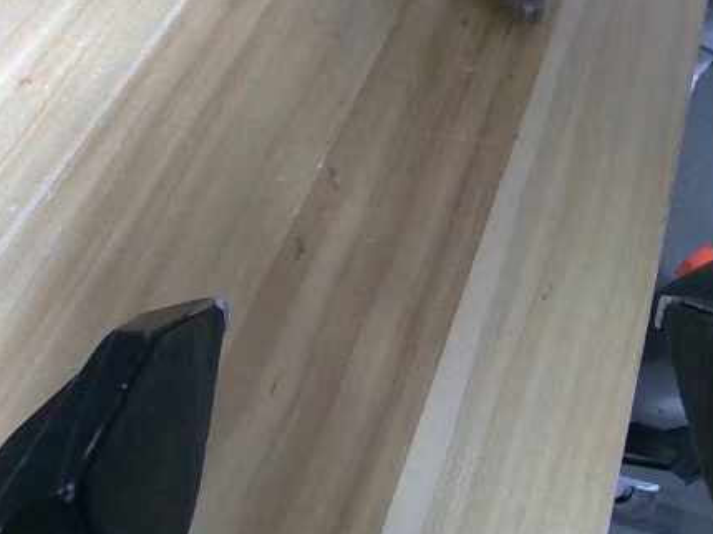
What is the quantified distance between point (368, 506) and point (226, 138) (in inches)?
4.94

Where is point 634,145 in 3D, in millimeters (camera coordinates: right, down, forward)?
(94, -41, 216)

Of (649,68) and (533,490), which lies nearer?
(533,490)

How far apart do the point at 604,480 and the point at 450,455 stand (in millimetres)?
41

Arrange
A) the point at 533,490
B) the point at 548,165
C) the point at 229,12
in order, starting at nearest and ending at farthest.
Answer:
the point at 533,490, the point at 548,165, the point at 229,12

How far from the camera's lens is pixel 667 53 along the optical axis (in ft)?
0.77

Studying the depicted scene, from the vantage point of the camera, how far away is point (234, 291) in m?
0.20

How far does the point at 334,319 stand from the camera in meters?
0.19

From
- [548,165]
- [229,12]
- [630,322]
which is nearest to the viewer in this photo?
[630,322]

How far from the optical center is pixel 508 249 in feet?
0.66

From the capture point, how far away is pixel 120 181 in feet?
0.70

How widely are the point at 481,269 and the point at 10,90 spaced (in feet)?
0.56

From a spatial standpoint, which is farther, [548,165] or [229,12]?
[229,12]

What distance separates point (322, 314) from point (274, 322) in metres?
0.01

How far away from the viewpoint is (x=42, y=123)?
8.87 inches

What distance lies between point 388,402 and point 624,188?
0.10 meters

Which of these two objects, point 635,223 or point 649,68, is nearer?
point 635,223

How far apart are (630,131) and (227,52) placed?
144mm

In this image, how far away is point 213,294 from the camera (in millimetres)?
196

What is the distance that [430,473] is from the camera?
17.1cm

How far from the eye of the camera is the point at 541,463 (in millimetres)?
171

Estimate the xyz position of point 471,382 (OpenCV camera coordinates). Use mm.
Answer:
(32, 32, 181)

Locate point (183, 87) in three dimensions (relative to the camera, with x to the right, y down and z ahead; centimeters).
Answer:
(-6.0, -6.3, 23.1)
